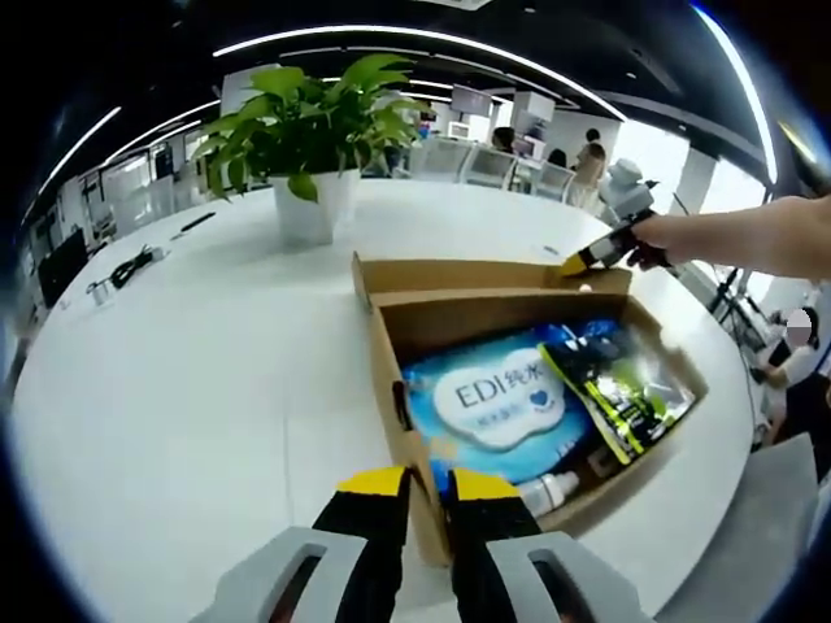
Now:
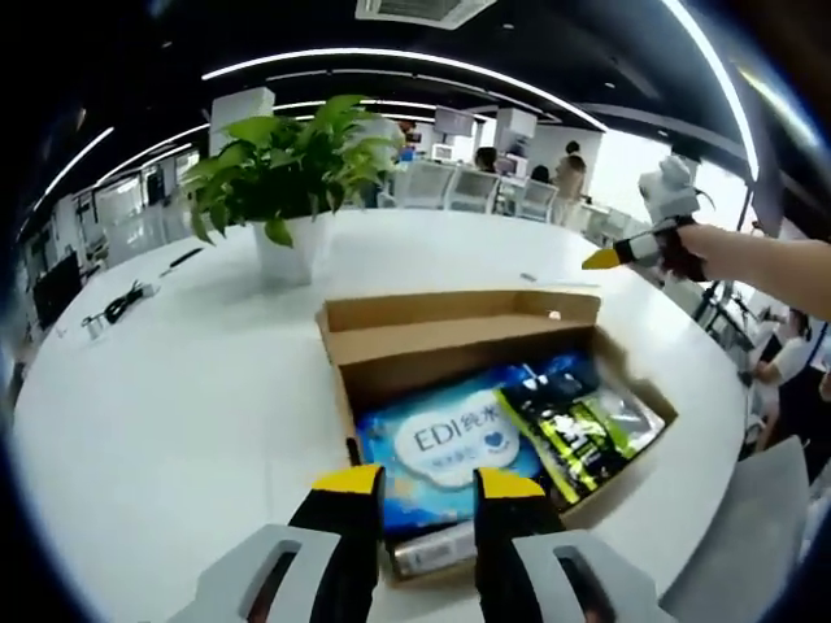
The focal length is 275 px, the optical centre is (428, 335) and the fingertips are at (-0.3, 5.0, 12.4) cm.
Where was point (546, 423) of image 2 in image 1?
[590, 384]
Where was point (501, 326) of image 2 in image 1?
[538, 287]
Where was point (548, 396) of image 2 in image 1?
[590, 357]
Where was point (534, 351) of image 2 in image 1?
[571, 314]
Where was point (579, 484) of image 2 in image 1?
[628, 446]
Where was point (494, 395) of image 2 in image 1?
[537, 352]
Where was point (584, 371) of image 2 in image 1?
[621, 338]
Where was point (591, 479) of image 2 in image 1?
[637, 442]
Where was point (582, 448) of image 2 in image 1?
[627, 411]
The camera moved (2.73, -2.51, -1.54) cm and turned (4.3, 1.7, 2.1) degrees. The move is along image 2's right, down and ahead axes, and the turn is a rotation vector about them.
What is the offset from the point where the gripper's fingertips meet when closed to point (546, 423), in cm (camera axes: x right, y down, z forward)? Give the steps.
Same point in image 1: (590, 384)
Lens distortion: too large to triangulate
Depth ≈ 20.2 cm
Right of the camera ≈ 9.6 cm
Down from the camera ≈ 7.2 cm
Offset = (right, down, depth) - fingertips = (9.6, 7.2, 20.2) - (-0.3, 5.0, 12.4) = (9.9, 2.2, 7.8) cm
Is that point where the fingertips would close? no
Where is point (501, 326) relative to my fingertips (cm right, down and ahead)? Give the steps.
Same point in image 1: (538, 287)
Lens distortion: too large to triangulate
Depth ≈ 32.8 cm
Right of the camera ≈ 8.9 cm
Down from the camera ≈ -1.1 cm
Offset = (right, down, depth) - fingertips = (8.9, -1.1, 32.8) - (-0.3, 5.0, 12.4) = (9.2, -6.1, 20.4) cm
Is that point where the fingertips would close? no
